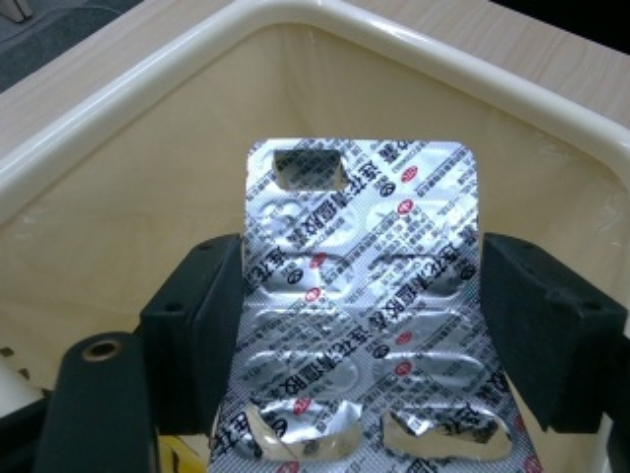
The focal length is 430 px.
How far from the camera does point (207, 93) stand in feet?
0.51

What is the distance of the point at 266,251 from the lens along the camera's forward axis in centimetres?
8.9

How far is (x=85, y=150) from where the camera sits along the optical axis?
123 mm

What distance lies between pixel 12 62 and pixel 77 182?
4.921 ft

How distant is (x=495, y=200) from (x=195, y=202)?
12.4 cm

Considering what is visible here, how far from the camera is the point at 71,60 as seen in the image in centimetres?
35.4

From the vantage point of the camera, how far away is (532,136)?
14.1 centimetres

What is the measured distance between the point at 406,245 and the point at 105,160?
3.80 inches

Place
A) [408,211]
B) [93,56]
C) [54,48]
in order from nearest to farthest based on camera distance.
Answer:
[408,211] < [93,56] < [54,48]

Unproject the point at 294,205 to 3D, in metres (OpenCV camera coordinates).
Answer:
(-0.004, -0.006, 0.090)

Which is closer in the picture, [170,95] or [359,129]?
[170,95]

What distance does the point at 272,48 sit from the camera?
0.542ft

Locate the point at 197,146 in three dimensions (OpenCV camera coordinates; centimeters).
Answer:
(-4.5, -3.5, 16.6)

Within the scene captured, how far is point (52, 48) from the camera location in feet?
4.29

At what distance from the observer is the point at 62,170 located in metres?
0.12

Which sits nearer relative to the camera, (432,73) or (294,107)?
(432,73)

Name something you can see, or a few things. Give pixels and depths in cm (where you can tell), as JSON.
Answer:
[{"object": "cream plastic bin", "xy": [542, 105], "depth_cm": 13.3}, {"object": "silver blister pack", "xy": [359, 296]}, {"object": "light wooden table", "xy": [601, 54], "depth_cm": 37.2}]

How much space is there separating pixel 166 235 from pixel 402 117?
0.11 m
